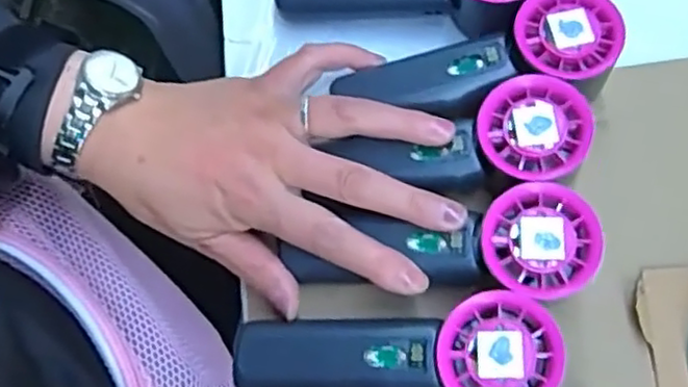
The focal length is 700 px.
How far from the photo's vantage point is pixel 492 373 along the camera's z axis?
31.1cm

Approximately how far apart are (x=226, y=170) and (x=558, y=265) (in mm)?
167

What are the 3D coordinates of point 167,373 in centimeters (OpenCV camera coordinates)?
(-9.6, 9.8, 39.4)

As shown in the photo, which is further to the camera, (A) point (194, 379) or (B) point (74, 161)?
(A) point (194, 379)

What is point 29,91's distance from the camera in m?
0.353

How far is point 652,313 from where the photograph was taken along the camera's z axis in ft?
1.177

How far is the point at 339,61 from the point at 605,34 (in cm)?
14.4

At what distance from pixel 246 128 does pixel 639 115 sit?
225 millimetres

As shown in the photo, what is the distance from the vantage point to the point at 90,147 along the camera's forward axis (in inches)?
14.10

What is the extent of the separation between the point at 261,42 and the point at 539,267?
8.55 inches

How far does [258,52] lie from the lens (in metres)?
0.431

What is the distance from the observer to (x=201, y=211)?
13.92 inches

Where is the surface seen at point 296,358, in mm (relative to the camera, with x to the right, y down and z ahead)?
(-23, 79, 342)

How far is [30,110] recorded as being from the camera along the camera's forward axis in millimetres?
353

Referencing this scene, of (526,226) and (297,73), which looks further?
(297,73)

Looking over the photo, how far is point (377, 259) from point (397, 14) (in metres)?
0.156

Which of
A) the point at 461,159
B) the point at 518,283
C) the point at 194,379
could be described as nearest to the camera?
the point at 518,283

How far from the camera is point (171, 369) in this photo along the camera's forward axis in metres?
0.396

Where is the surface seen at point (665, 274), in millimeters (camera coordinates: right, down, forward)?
(175, 44, 367)

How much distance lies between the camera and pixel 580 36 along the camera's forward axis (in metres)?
0.353

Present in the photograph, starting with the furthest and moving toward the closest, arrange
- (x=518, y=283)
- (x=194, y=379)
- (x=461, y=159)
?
1. (x=194, y=379)
2. (x=461, y=159)
3. (x=518, y=283)

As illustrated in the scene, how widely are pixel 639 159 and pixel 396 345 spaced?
0.586ft
